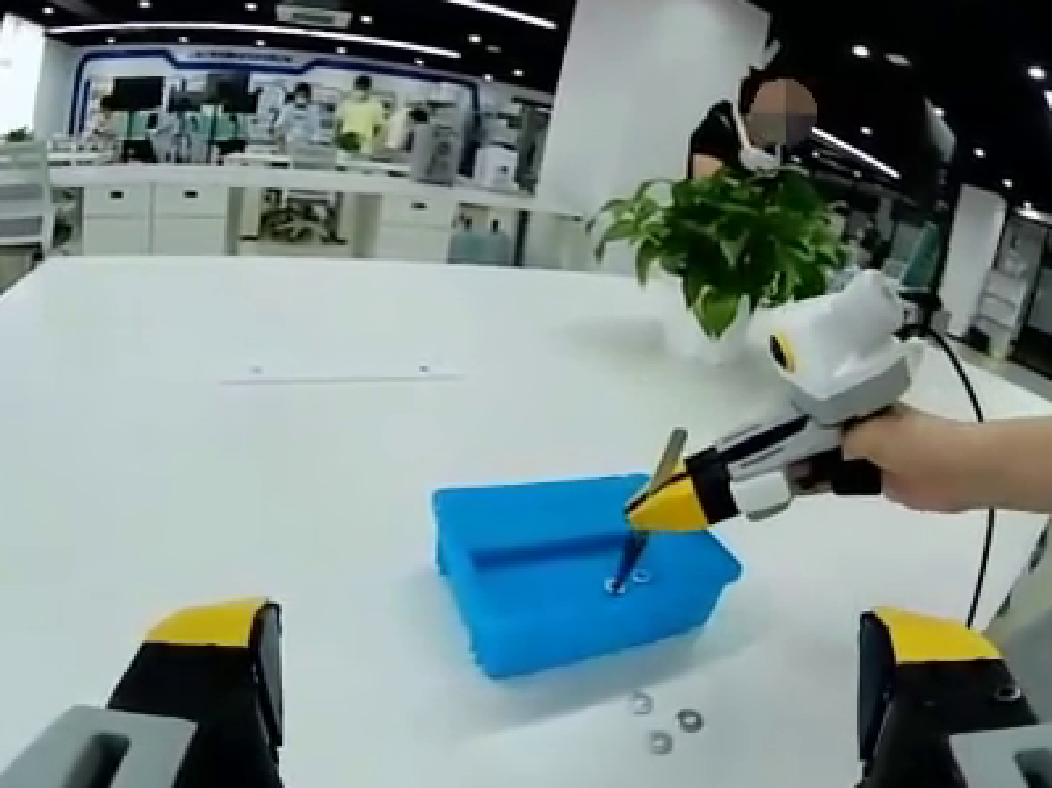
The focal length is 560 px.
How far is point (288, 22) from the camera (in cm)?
421.2
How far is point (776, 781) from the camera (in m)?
0.213
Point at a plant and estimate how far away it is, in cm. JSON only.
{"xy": [747, 241], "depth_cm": 74.9}
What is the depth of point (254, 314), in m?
0.684
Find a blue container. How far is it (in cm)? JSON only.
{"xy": [526, 554], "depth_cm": 36.7}
